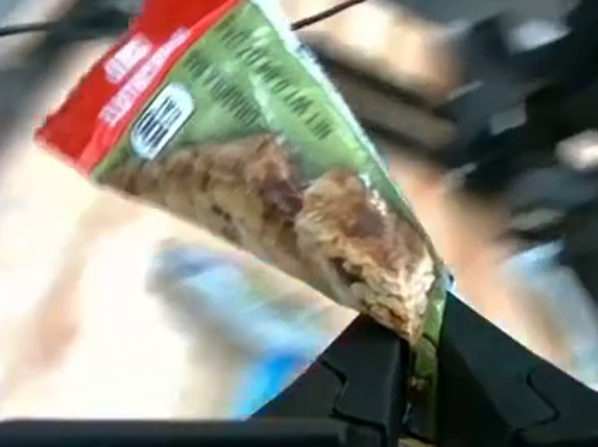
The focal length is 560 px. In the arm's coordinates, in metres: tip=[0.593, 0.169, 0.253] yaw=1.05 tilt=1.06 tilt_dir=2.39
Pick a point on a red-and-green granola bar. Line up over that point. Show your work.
Red-and-green granola bar: at (261, 165)
Going straight down, the gripper lands: below the picture
Gap right in the picture ≈ -0.037 m
Gap up in the picture ≈ 0.010 m
Picture right, in the arm's axes = (cos(yaw), sin(yaw)) = (cos(1.05), sin(1.05)) = (0.498, 0.867)
Picture up, in the arm's axes = (-sin(yaw), cos(yaw)) = (-0.867, 0.498)
Move = gap right × picture right + gap up × picture up = -0.037 × (0.498, 0.867) + 0.010 × (-0.867, 0.498) = (-0.027, -0.027) m
Target = tip + move = (0.593, 0.169) + (-0.027, -0.027) = (0.566, 0.142) m
Length of the move = √((-0.027)² + (-0.027)²) = 0.038 m
Lined up already (within 0.02 m)? 0.038 ≥ 0.02, so no
